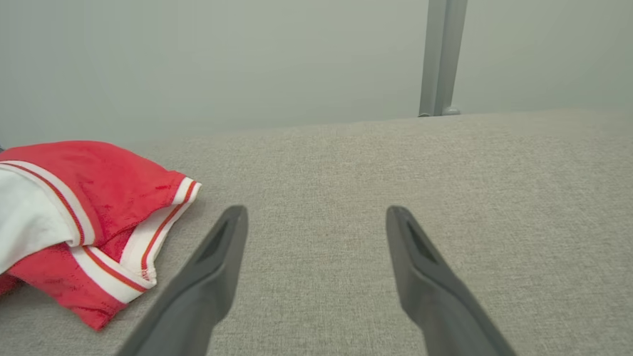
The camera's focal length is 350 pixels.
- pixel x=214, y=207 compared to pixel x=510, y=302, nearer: Pixel x=510, y=302
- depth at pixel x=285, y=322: 19.8 cm
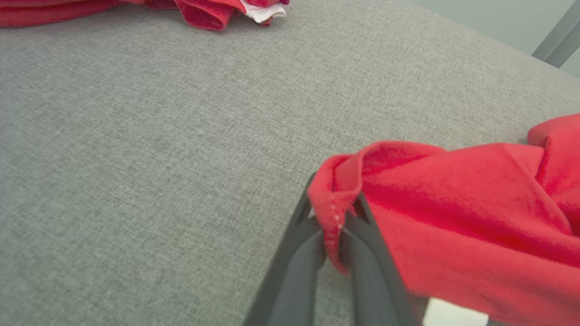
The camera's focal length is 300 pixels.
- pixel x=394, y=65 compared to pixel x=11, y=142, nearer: Pixel x=11, y=142
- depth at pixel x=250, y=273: 12.0 cm
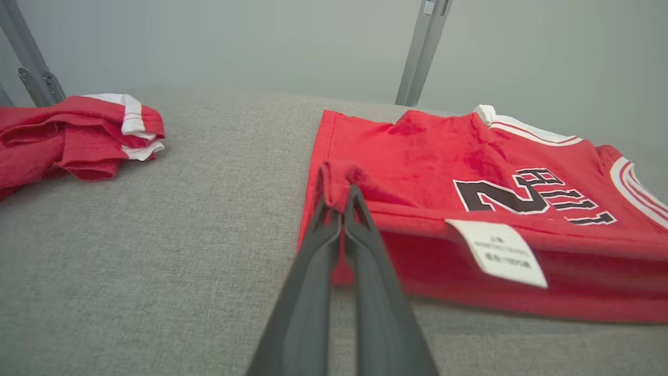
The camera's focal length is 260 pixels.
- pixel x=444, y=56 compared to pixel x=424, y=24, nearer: Pixel x=424, y=24
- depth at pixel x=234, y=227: 18.8 cm
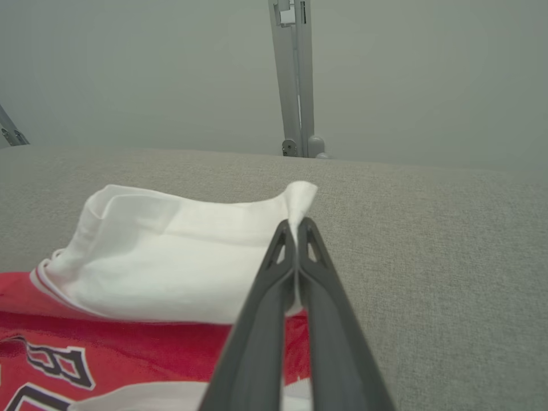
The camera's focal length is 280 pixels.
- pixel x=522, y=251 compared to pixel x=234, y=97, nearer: Pixel x=522, y=251
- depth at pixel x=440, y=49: 43.9 cm
